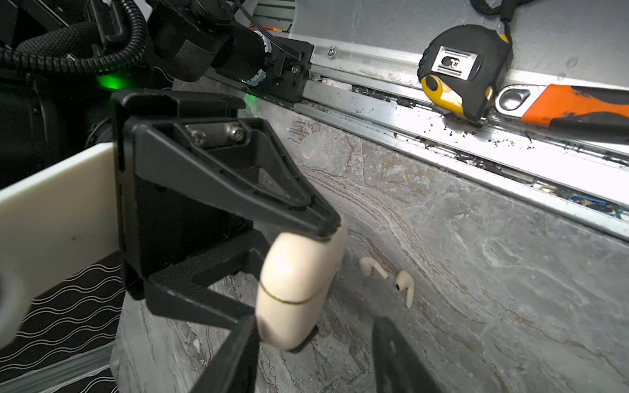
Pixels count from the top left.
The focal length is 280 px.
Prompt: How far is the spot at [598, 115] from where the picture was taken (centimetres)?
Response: around 17.5 centimetres

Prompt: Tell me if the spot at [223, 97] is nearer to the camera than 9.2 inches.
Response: yep

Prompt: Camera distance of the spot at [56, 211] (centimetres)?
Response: around 10.6 centimetres

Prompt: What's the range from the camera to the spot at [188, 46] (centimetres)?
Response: around 28.4 centimetres

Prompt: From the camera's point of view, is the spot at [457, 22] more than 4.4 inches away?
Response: yep

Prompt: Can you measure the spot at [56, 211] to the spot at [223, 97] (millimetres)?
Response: around 85 millimetres

